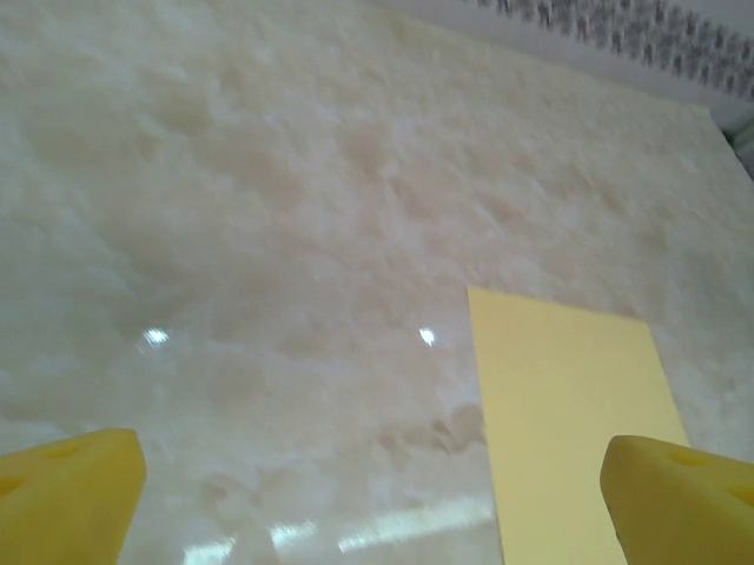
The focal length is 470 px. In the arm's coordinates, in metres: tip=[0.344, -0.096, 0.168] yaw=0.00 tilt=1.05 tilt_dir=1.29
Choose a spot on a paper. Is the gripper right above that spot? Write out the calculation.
Paper: at (571, 377)
Spot straight below the gripper: (222, 511)
Offset right in the picture ≈ 0.238 m
Offset up in the picture ≈ 0.100 m
Picture right, in the arm's axes = (cos(yaw), sin(yaw)) = (cos(0.00), sin(0.00)) = (1.000, 0.000)
Picture up, in the arm's axes = (-sin(yaw), cos(yaw)) = (0.000, 1.000)
Move = offset right × picture right + offset up × picture up = 0.238 × (1.000, 0.000) + 0.100 × (0.000, 1.000) = (0.238, 0.100) m
Goal = tip + move = (0.344, -0.096) + (0.238, 0.100) = (0.582, 0.004) m
Distance to move = √(0.238² + 0.100²) = 0.258 m
Lined up (within 0.02 m)? 0.258 ≥ 0.02, so no
